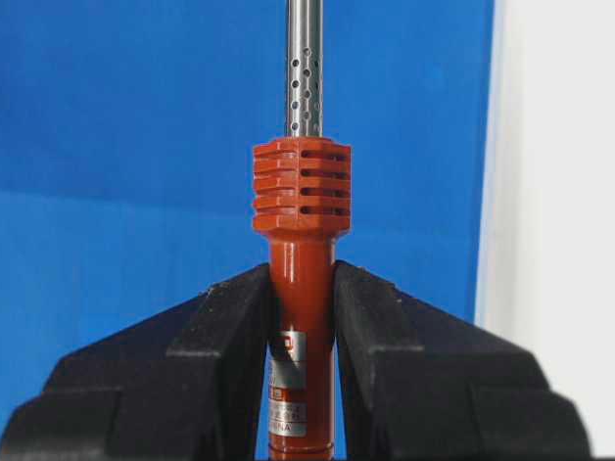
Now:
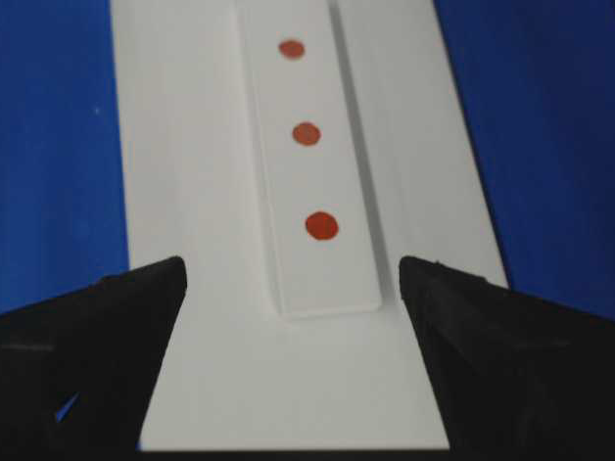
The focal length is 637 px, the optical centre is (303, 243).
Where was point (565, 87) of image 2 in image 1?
out of view
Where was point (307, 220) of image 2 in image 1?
out of view
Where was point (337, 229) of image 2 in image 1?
out of view
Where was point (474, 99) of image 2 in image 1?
out of view
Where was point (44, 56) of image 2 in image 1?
out of view
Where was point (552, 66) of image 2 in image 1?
out of view
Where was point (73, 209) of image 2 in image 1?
out of view
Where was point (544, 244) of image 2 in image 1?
out of view
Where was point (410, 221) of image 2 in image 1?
out of view
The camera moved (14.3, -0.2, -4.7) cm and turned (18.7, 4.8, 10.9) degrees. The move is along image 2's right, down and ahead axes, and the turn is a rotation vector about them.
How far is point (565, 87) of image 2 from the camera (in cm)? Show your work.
In image 1: out of view, so can't triangulate
Estimated depth ~ 41.4 cm
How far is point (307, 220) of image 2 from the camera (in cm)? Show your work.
In image 1: out of view, so can't triangulate
Estimated depth ~ 36.4 cm
